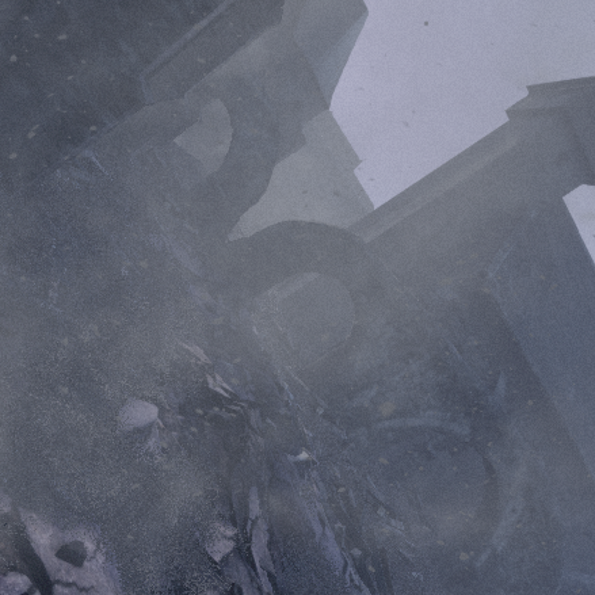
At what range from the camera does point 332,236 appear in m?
11.7

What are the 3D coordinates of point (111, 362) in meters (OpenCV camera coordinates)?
(-2.04, 0.69, 4.66)

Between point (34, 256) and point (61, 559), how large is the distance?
2.94m

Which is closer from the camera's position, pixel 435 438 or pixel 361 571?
pixel 361 571

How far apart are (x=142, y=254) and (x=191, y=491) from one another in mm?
4263

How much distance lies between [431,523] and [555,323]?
9.74 metres

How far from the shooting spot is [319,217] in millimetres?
39475

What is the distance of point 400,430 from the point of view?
13.7 m

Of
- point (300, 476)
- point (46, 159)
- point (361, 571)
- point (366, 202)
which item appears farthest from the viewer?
point (366, 202)

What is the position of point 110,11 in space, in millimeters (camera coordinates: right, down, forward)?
(-2216, -3392, 4679)

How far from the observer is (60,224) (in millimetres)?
5603

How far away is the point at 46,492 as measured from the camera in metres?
3.38

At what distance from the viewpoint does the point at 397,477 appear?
17.7m

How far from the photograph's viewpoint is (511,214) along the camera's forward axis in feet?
61.1

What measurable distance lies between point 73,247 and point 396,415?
35.1 ft

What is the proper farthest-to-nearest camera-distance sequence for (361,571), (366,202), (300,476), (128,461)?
(366,202) > (361,571) > (300,476) > (128,461)

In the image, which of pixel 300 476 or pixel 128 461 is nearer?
pixel 128 461

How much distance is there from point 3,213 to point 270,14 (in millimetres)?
6983

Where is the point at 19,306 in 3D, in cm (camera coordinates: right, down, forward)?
(-269, 8, 401)

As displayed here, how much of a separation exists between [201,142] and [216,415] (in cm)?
1819

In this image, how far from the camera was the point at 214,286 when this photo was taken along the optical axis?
9970 mm

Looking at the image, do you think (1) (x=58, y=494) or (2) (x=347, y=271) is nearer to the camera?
(1) (x=58, y=494)

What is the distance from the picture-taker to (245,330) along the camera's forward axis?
9.47m
